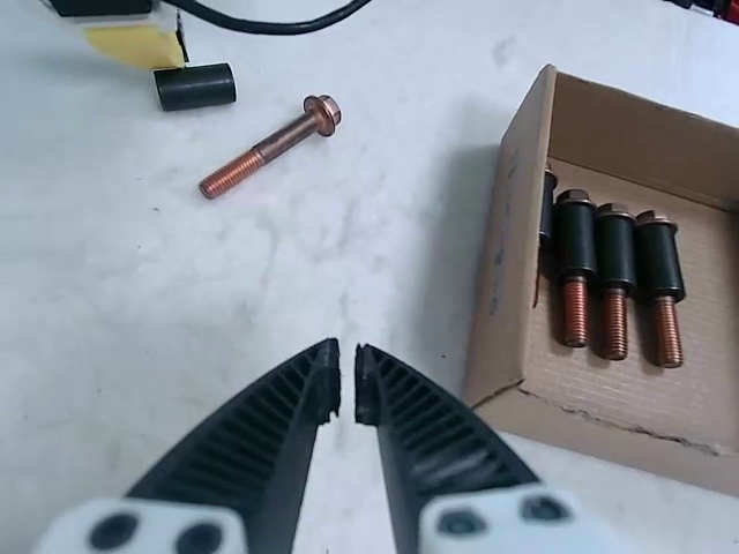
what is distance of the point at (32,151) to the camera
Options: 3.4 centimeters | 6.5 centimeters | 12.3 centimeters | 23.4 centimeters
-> 23.4 centimeters
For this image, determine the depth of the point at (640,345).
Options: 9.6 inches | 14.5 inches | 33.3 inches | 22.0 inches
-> 9.6 inches
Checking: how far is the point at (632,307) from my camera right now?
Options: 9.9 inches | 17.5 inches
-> 9.9 inches
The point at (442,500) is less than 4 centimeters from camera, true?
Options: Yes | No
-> No
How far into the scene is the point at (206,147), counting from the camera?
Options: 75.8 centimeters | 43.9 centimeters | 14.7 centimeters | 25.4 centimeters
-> 25.4 centimeters
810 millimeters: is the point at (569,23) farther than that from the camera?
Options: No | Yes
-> No
